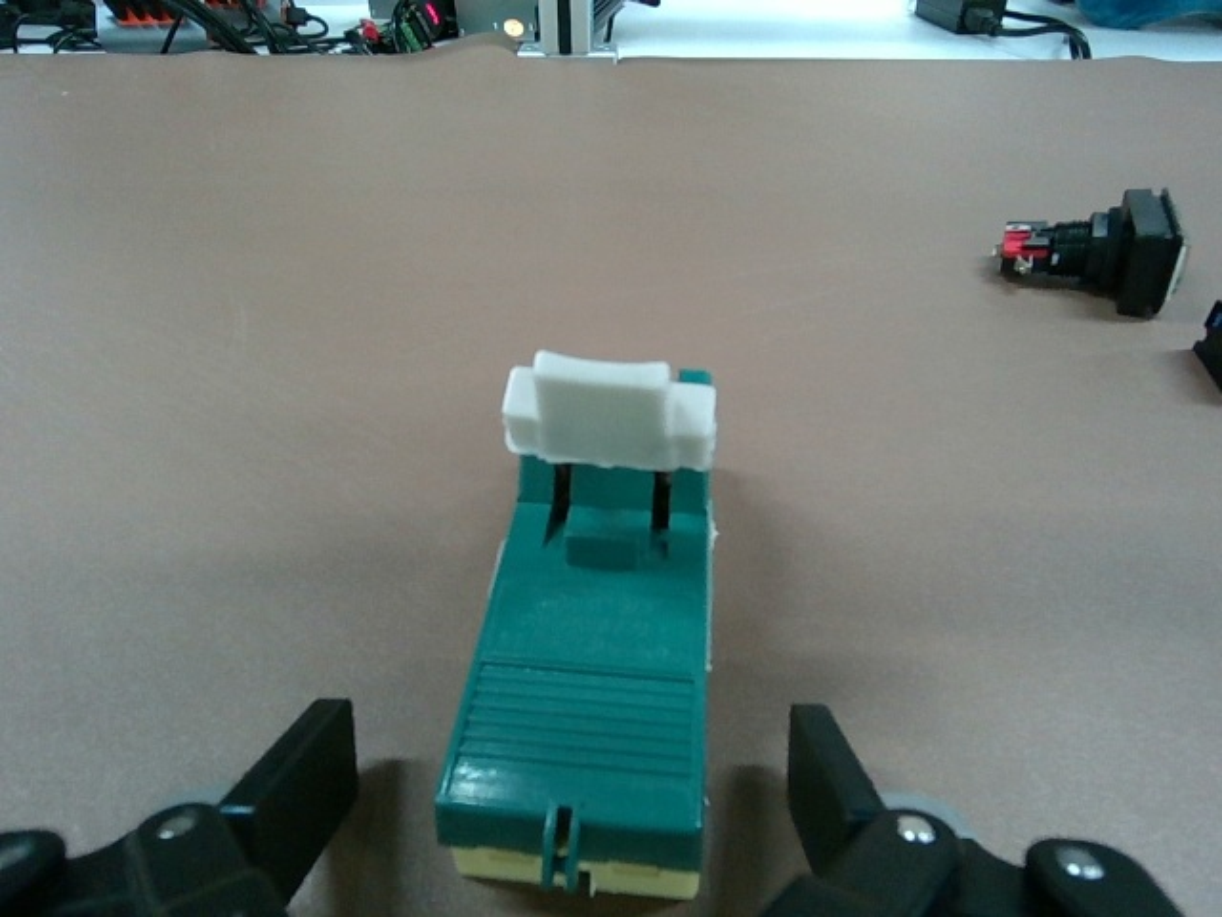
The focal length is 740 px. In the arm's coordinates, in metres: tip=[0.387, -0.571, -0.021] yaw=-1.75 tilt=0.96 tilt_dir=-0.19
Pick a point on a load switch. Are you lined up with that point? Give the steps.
Load switch: pixel (583, 726)
Spot straight below the gripper: (570, 746)
Gap right in the image ≈ 0.004 m
Gap up in the image ≈ -0.018 m (measured parallel to the ground, though from here the point appears above the landing spot)
Image right, in the arm's axes = (cos(yaw), sin(yaw)) = (cos(-1.75), sin(-1.75)) = (-0.178, -0.984)
Image up, in the arm's axes = (-sin(yaw), cos(yaw)) = (0.984, -0.178)
Move = gap right * image right + gap up * image up = 0.004 * (-0.178, -0.984) + (-0.018) * (0.984, -0.178) = (-0.018, -0.001) m
New position = tip + move = (0.387, -0.571) + (-0.018, -0.001) = (0.369, -0.572) m
Distance to move = sqrt((-0.018)^2 + (-0.001)^2) = 0.018 m
Lined up (within 0.02 m)? 0.018 < 0.02, so yes
